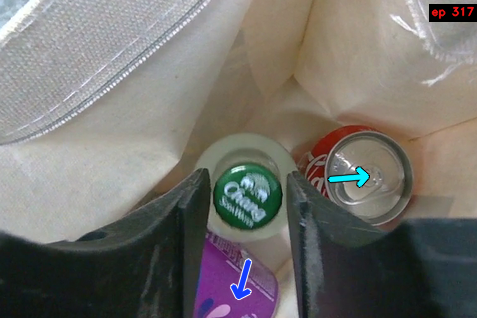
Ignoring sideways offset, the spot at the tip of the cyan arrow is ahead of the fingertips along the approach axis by 0.8 inches.
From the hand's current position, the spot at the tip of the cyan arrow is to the right.
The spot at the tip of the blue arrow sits 4.3 inches from the gripper's fingertips.
